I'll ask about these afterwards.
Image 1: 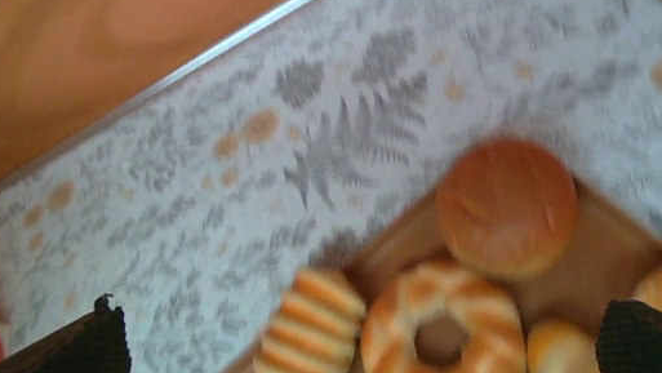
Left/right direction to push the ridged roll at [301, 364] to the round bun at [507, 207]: right.
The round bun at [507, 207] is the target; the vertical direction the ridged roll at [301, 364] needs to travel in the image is up.
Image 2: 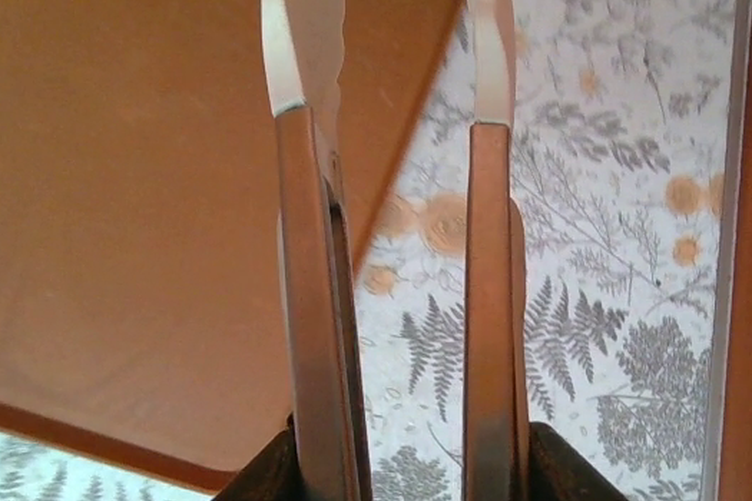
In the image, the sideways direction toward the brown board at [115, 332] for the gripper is left.
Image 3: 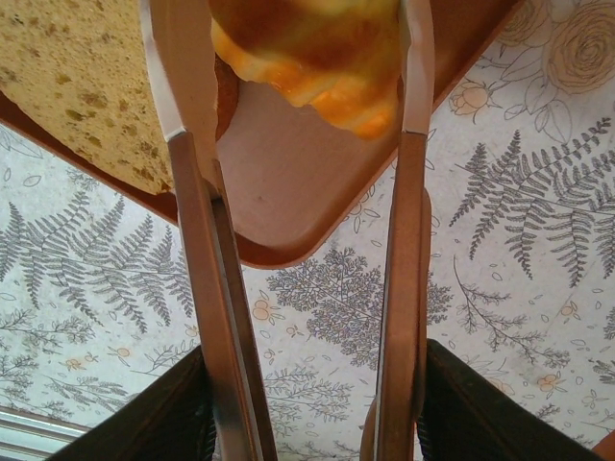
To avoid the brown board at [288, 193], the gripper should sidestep right.
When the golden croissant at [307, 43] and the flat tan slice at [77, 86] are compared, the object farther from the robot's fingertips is the flat tan slice.
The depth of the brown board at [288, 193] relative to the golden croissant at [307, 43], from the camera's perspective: farther.
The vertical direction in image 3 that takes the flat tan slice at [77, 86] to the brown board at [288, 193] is down.
